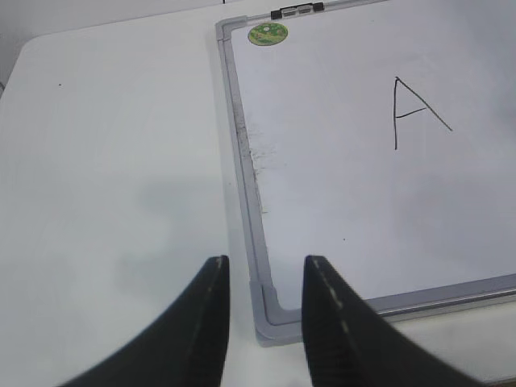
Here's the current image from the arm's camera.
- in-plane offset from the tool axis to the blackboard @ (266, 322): right: 0.3 cm and down: 13.5 cm
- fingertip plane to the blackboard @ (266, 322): 14.1 cm
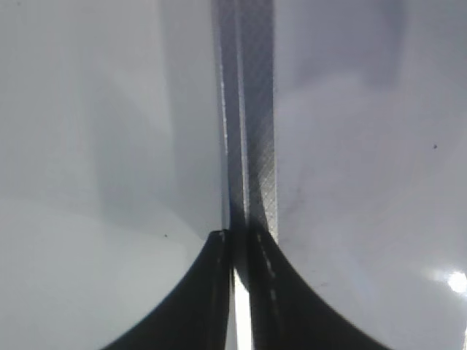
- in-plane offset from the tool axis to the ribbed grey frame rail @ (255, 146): right: 0.5 cm and up: 3.5 cm
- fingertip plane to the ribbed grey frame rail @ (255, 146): 1.3 cm
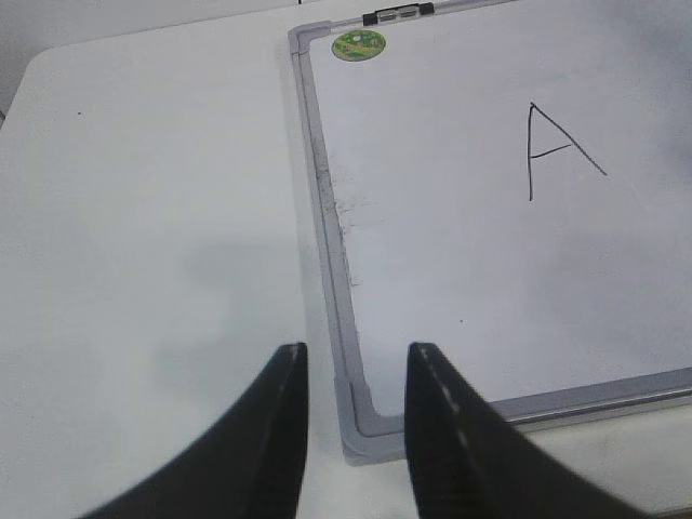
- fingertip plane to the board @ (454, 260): 23.9 cm
